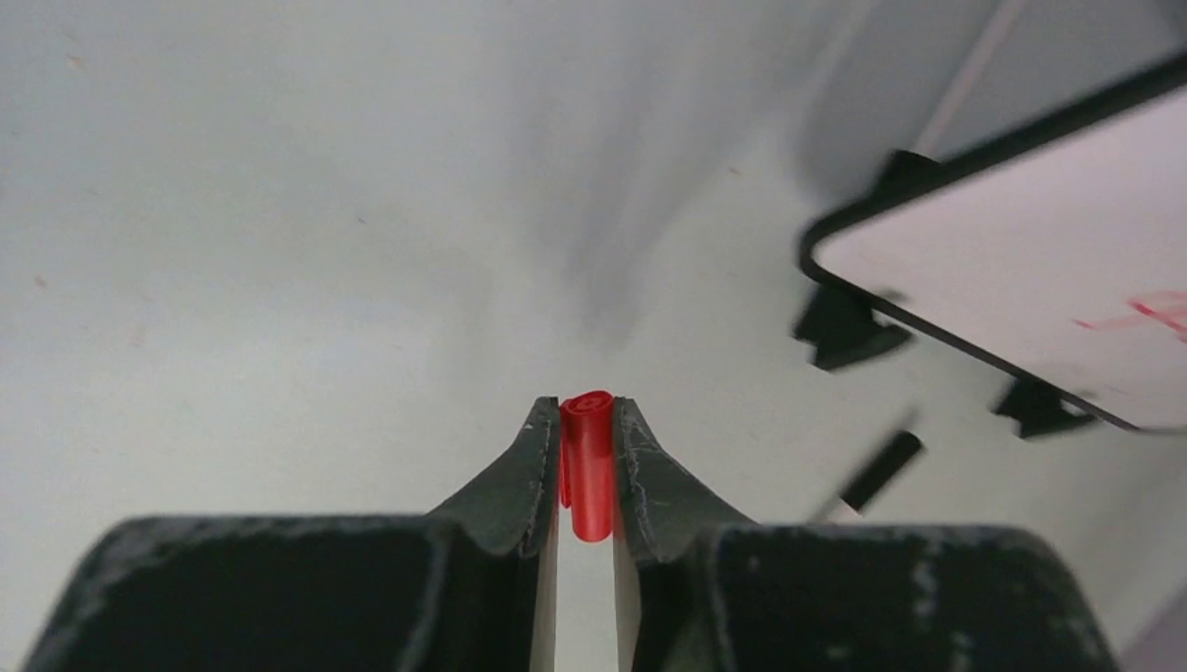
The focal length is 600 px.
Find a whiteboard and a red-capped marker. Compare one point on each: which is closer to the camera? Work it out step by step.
Whiteboard: pixel (1019, 255), depth ≈ 15.8 cm
Red-capped marker: pixel (587, 412), depth ≈ 13.0 cm
Depths: 13.0 < 15.8
Answer: red-capped marker
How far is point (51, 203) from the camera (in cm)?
11.9
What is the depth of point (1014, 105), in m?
0.209
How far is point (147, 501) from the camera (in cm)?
15.2
